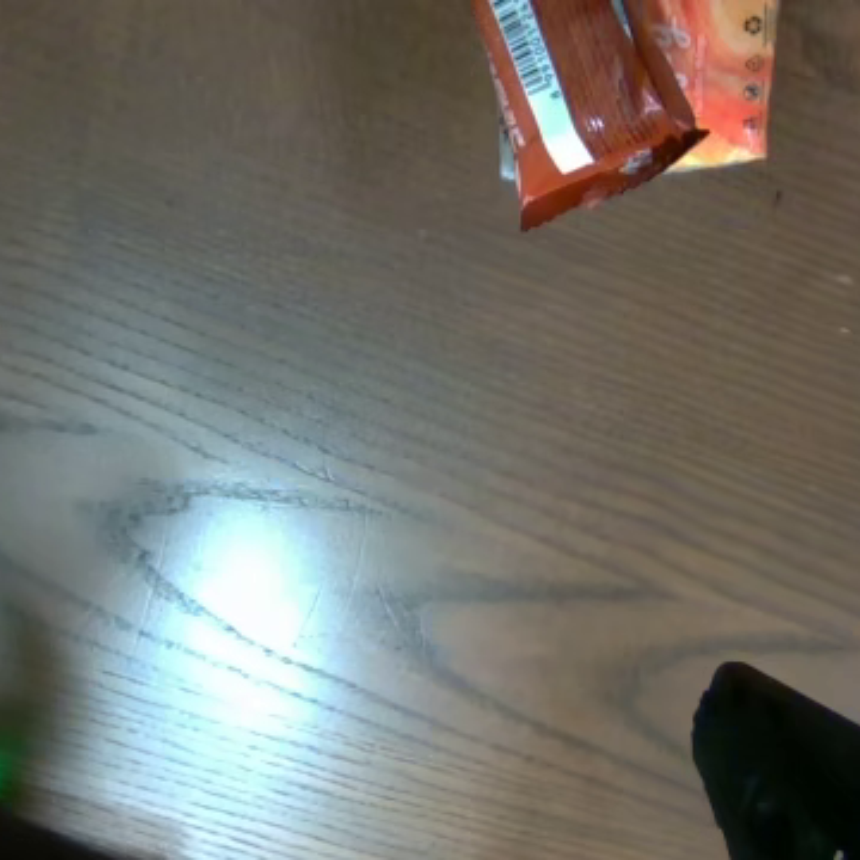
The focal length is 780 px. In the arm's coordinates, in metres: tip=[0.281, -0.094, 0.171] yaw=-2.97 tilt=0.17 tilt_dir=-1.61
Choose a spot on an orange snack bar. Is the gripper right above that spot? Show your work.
Orange snack bar: pixel (591, 96)
Where the gripper would land: (302, 379)
Offset right in the image ≈ 0.072 m
Offset up in the image ≈ 0.086 m
Image right, in the arm's axes = (cos(yaw), sin(yaw)) = (cos(-2.97), sin(-2.97)) = (-0.985, -0.171)
Image up, in the arm's axes = (-sin(yaw), cos(yaw)) = (0.171, -0.985)
Move = offset right × image right + offset up × image up = 0.072 × (-0.985, -0.171) + 0.086 × (0.171, -0.985) = (-0.056, -0.097) m
New position = tip + move = (0.281, -0.094) + (-0.056, -0.097) = (0.225, -0.191) m
Distance to move = √((-0.056)² + (-0.097)²) = 0.112 m
Lined up (within 0.02 m)? 0.112 ≥ 0.02, so no
